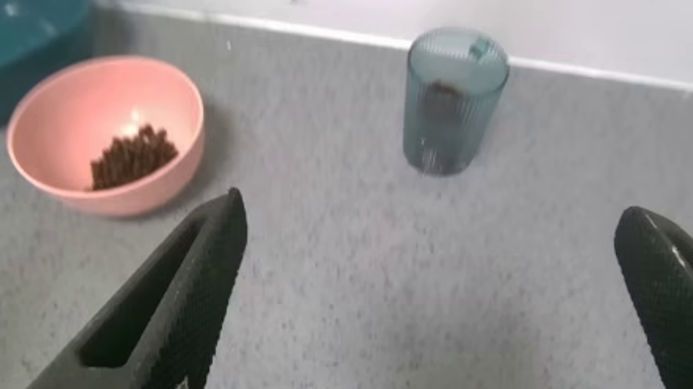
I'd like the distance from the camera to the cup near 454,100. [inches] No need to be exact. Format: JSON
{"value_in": 16}
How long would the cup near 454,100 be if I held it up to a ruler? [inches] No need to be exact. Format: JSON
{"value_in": 5}
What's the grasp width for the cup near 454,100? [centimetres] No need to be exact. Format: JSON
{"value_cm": 7}
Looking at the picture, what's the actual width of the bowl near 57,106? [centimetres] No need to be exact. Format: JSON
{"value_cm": 15}
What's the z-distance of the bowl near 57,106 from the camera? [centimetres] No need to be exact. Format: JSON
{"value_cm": 43}
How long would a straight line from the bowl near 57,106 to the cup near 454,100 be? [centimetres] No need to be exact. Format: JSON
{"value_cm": 33}
